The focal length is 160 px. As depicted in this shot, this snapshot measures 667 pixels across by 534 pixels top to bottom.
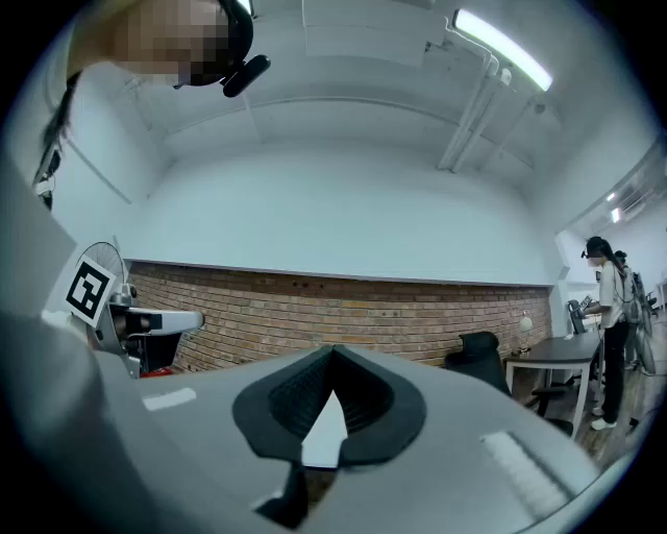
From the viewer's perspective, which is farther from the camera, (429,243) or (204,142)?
(204,142)

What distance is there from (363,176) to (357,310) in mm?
1255

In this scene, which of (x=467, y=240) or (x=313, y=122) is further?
(x=313, y=122)

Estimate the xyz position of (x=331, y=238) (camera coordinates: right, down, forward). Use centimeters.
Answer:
(0.0, -21.1, 115.9)

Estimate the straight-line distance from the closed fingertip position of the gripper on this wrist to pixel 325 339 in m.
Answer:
1.030

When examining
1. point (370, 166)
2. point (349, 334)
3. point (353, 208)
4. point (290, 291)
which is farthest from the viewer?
point (370, 166)

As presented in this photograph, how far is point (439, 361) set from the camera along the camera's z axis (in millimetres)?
961

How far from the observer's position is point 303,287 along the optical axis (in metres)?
1.165

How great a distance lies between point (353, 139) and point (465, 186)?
154.1 cm

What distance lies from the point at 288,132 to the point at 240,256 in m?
1.767

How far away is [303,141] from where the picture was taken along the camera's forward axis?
5.481 ft

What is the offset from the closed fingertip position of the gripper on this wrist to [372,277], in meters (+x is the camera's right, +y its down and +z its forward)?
(0.291, 0.026, 0.973)

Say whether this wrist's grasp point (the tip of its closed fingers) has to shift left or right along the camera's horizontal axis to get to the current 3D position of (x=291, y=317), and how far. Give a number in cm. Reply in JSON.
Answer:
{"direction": "left", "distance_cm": 28.5}

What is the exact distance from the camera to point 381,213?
1260 mm

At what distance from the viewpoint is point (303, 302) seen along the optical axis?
1124mm

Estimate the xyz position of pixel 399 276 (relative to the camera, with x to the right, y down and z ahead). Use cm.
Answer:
(47.7, 7.2, 105.7)

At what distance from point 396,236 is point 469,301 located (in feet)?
3.015

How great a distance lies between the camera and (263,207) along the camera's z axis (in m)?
1.265

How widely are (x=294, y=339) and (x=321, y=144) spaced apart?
209.7 centimetres

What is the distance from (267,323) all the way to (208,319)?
1.723ft

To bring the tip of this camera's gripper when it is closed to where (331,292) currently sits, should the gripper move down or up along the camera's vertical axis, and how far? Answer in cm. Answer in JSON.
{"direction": "down", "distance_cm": 13.9}

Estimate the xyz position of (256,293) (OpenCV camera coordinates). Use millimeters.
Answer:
(-580, 208, 1144)

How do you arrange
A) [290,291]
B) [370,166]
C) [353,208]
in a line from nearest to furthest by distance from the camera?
[290,291] < [353,208] < [370,166]

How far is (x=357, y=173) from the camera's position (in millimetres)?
1439

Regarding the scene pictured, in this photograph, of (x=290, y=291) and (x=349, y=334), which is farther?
(x=290, y=291)

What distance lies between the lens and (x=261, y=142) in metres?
1.657

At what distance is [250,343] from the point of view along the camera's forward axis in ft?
3.298
